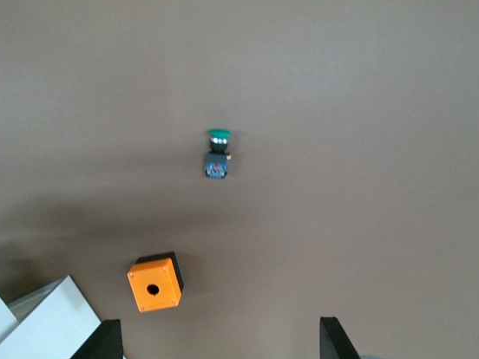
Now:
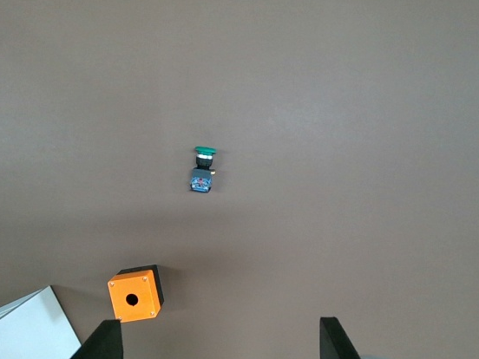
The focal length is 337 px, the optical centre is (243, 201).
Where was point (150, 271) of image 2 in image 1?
[169, 260]
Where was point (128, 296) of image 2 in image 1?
[149, 287]
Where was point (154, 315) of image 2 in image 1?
[175, 303]
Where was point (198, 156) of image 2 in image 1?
[212, 140]
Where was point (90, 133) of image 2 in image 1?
[95, 118]
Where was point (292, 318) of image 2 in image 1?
[313, 298]
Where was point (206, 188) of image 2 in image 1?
[221, 174]
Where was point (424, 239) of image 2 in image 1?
[451, 218]
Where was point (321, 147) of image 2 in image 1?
[344, 125]
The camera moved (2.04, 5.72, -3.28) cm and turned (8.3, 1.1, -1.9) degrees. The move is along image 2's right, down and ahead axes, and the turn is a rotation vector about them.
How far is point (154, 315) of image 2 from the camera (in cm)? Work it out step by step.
Same point in image 1: (175, 303)
Lens distortion: small
Without the rotation = (175, 303) rotated by (-8.3, -1.1, 1.9) degrees = (160, 357)
Disparity in y = 357 - 315 = 42 px
Pixels from centre = 357 - 201 = 156 px
Depth = (focal length · move down - pixels from centre · move ahead) / disparity = (337 · 5.72 - 156 · (-3.28)) / 42 = (1927.64 - (-511.68)) / 42 = 2439.32 / 42 = 58.1 cm
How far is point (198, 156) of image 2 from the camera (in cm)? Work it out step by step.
Same point in image 1: (212, 140)
Lens distortion: small
Without the rotation = (212, 140) rotated by (-8.3, -1.1, 1.9) degrees = (207, 188)
Disparity in y = 188 - 156 = 32 px
Pixels from centre = 188 - 201 = -13 px
Depth = (focal length · move down - pixels from centre · move ahead) / disparity = (337 · 5.72 - (-13) · (-3.28)) / 32 = (1927.64 - 42.64) / 32 = 1885 / 32 = 58.9 cm
